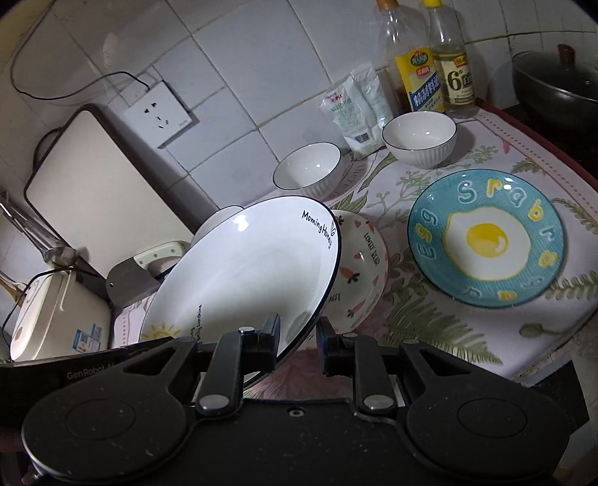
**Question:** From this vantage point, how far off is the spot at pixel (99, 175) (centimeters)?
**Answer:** 38.8

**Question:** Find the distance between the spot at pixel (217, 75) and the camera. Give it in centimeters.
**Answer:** 35.5

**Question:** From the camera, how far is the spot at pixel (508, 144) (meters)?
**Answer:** 0.332

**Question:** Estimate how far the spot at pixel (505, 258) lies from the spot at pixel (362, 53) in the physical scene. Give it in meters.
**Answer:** 0.380

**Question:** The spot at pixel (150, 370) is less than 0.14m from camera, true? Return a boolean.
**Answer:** True

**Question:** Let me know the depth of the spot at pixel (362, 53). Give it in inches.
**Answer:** 14.3

